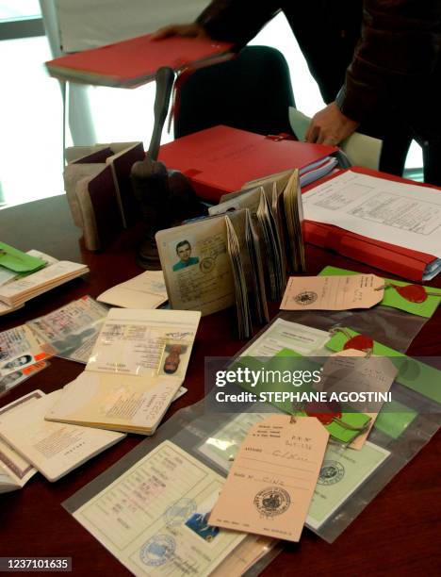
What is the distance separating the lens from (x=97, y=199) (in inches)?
40.8

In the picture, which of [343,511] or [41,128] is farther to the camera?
[41,128]

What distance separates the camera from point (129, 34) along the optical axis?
2.32m

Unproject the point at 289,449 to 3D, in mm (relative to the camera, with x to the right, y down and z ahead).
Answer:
(76, 176, 585)

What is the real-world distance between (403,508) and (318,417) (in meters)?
0.13

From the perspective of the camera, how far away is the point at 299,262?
94 cm

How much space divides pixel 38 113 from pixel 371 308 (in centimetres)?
244

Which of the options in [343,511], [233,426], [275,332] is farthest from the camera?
[275,332]

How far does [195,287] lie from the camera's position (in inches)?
32.1

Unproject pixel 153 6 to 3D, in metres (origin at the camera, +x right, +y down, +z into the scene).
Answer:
(-0.29, -1.20, 2.27)

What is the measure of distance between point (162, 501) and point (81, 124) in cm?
237

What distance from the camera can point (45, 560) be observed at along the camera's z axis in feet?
1.73

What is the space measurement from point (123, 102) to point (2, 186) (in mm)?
822

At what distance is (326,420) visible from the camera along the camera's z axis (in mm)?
617

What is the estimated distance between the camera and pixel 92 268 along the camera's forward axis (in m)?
1.04

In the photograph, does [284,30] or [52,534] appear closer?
[52,534]

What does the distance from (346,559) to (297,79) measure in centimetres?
244

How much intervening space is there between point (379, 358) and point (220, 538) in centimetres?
32

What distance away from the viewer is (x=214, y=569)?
49 cm

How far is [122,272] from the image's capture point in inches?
39.8

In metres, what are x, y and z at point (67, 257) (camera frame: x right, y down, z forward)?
(-0.31, -0.06, 1.08)

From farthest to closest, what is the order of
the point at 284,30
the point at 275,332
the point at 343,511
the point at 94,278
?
1. the point at 284,30
2. the point at 94,278
3. the point at 275,332
4. the point at 343,511

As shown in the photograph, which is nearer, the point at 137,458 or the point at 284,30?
the point at 137,458
